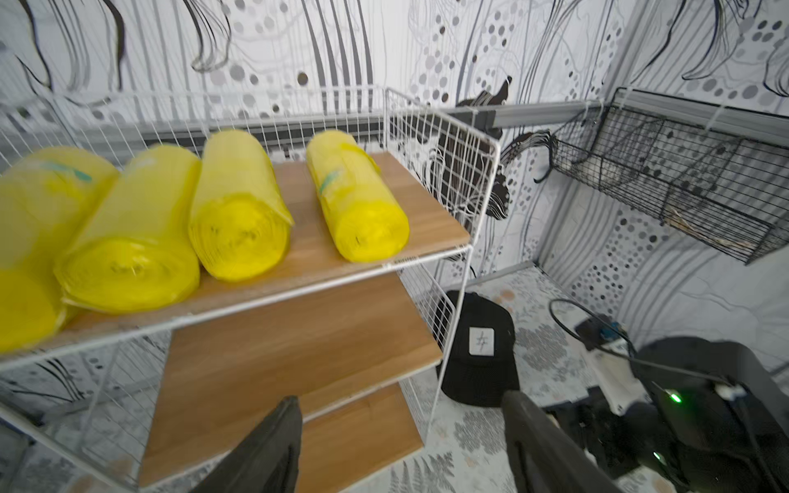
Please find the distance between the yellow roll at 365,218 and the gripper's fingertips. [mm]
The distance separating the yellow roll at 365,218 from the fingertips is 104 millimeters.
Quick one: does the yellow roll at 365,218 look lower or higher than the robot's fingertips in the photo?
The yellow roll at 365,218 is higher in the photo.
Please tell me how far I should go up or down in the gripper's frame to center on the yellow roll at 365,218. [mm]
The TCP, moving up or down in the gripper's frame to center on the yellow roll at 365,218, needs to go 26 millimeters up.
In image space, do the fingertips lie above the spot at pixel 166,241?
No.
